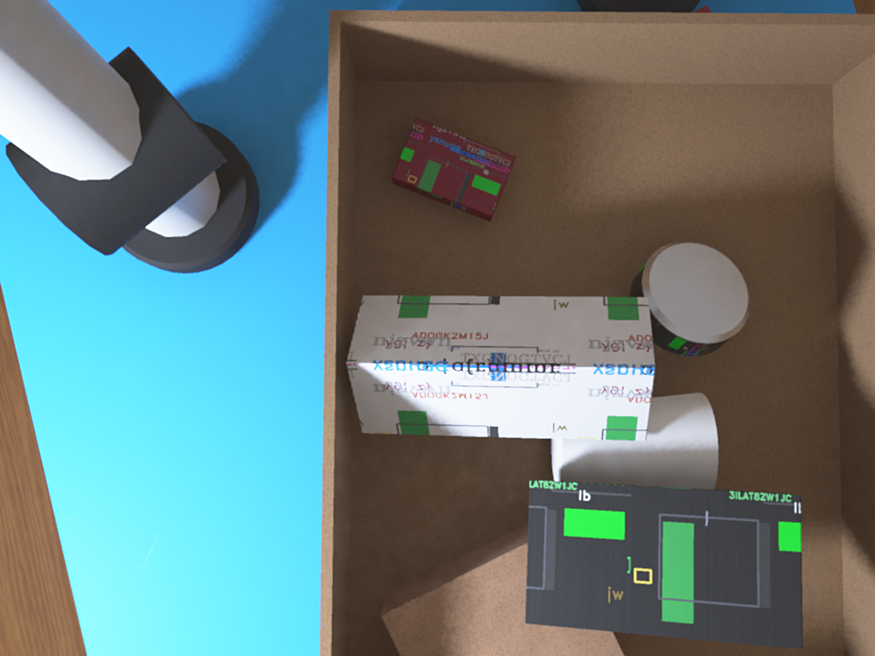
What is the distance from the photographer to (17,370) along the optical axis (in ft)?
4.660

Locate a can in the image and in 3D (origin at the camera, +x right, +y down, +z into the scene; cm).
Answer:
(692, 297), at (18.8, -2.2, 64.0)

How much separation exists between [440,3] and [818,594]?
21.95 inches

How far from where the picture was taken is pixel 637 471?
0.610 metres

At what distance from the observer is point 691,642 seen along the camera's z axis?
674 millimetres

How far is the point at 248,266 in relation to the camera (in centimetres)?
69.5

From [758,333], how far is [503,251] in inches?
8.36

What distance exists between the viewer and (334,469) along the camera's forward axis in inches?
22.43

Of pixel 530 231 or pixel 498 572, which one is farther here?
pixel 530 231

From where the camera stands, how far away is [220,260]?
26.72 inches

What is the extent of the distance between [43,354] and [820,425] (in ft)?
2.031

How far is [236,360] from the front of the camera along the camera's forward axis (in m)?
0.691

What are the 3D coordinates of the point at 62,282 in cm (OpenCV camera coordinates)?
(-30.0, -3.7, 69.4)

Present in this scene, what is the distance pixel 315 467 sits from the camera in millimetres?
685

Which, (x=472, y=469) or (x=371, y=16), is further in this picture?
(x=472, y=469)

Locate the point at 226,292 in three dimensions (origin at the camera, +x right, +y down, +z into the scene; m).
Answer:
(-0.169, -0.028, 0.694)

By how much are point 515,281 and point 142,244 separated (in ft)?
0.952

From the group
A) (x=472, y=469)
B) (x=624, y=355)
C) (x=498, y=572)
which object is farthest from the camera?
(x=472, y=469)
